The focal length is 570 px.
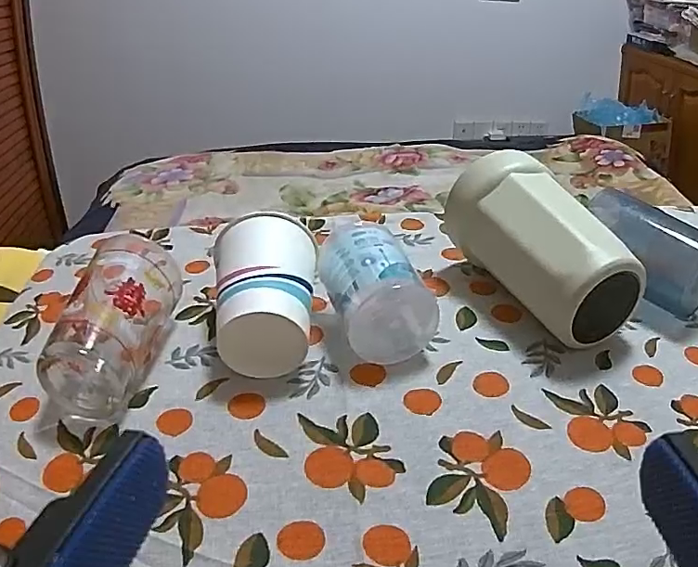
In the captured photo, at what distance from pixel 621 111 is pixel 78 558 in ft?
7.404

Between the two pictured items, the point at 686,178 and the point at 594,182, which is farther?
the point at 686,178

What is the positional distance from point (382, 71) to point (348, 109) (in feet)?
0.674

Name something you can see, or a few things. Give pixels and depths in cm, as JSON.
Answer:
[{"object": "big cream cup", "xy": [547, 261], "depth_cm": 32.1}, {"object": "blue-grey tumbler", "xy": [663, 251], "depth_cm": 34.5}, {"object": "orange-print cloth", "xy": [375, 521], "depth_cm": 23.7}]

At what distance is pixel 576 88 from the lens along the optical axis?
2239mm

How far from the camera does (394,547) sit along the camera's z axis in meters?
0.225

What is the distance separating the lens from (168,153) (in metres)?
2.258

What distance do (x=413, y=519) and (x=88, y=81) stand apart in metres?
2.321

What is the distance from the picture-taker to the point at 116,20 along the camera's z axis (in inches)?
76.62

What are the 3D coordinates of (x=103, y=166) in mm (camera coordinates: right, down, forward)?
(-1064, -493, 2258)

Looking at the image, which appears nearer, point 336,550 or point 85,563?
point 85,563

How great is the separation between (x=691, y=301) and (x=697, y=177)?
1761mm

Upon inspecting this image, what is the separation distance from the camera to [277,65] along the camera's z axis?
2.116m

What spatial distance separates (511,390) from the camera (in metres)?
0.308

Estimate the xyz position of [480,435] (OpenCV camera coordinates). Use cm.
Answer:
(6.6, 7.9, 28.1)

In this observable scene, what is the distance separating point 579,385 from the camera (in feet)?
1.009

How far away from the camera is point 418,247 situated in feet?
1.500

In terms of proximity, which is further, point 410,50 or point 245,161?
point 410,50
